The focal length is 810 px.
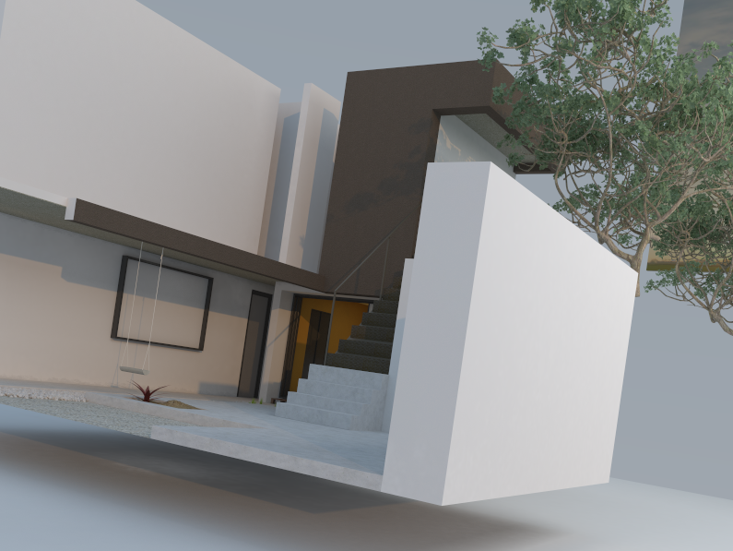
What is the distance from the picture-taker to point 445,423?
547 cm

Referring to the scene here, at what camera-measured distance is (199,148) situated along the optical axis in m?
14.0

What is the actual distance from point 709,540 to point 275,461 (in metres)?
6.55

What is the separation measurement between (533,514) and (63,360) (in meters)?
6.98

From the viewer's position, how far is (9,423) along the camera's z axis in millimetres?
11764

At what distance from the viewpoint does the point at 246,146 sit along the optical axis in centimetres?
1495

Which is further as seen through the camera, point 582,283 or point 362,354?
point 362,354

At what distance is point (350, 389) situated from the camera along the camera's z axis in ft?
33.6

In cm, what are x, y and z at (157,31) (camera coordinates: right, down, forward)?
(-324, -373, 1310)

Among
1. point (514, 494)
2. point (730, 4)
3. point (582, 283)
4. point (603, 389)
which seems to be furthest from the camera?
point (730, 4)

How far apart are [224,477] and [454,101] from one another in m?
6.97

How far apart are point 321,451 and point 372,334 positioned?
4825 mm

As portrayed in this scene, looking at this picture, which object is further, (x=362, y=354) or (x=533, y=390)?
(x=362, y=354)

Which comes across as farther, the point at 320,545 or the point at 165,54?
the point at 165,54

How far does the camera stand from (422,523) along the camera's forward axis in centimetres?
821

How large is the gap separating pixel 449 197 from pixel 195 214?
29.1 feet

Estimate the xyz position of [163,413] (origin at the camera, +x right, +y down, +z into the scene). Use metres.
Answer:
(-2.29, 1.55, 9.07)

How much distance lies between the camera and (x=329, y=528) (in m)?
7.27

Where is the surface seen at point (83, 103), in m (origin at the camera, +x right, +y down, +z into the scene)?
(-4.04, -2.43, 11.97)

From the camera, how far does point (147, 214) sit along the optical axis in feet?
42.8

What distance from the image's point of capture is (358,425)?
982cm

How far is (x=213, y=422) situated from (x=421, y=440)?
376 centimetres

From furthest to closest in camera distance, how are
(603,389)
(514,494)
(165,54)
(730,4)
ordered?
(730,4), (165,54), (603,389), (514,494)
